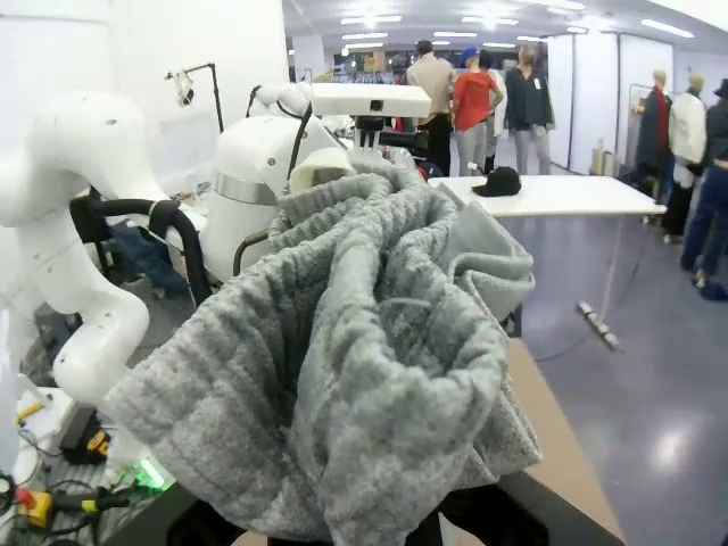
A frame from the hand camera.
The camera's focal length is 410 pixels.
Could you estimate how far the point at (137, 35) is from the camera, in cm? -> About 303.4 centimetres
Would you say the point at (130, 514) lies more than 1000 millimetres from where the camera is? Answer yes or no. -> No
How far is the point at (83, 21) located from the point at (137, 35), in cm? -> About 60.2 centimetres
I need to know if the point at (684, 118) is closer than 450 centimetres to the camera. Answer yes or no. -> Yes
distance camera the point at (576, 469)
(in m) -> About 0.575 metres
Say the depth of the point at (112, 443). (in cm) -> About 74.0 centimetres
